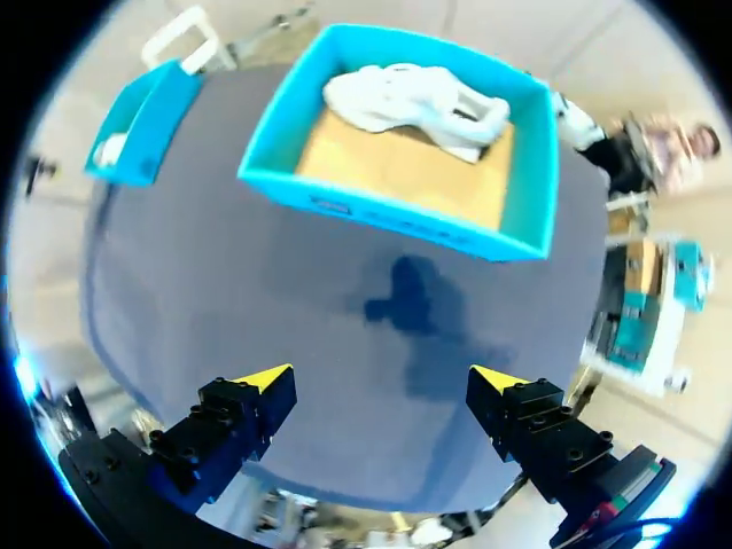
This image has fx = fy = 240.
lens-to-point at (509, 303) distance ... 362 mm
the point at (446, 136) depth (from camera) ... 319 mm
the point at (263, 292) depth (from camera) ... 380 mm
